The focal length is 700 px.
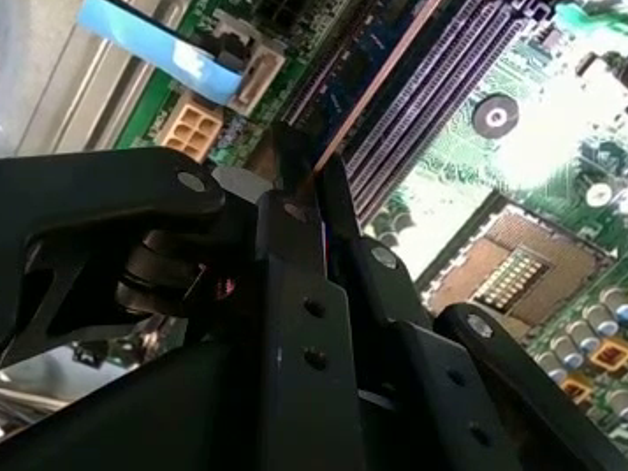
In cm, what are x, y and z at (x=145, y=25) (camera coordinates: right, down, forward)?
(-3.5, -4.3, 13.9)

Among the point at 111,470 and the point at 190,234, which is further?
the point at 190,234

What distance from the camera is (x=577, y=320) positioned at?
8.77 inches

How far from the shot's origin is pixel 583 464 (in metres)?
0.10

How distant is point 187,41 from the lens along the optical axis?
143 millimetres

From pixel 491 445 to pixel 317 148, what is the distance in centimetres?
8.5

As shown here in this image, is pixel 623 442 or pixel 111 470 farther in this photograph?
pixel 623 442

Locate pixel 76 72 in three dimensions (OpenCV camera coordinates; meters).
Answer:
(-0.062, -0.042, 0.175)

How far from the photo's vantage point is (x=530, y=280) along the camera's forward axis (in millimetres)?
211

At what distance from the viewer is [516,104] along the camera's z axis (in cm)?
17.8

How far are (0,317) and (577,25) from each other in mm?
149

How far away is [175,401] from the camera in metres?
0.08

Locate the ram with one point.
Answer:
(384, 60)

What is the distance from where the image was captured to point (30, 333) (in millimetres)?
96

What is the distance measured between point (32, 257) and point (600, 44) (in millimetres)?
145

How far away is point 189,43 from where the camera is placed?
0.467 feet

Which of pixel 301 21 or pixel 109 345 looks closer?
pixel 301 21
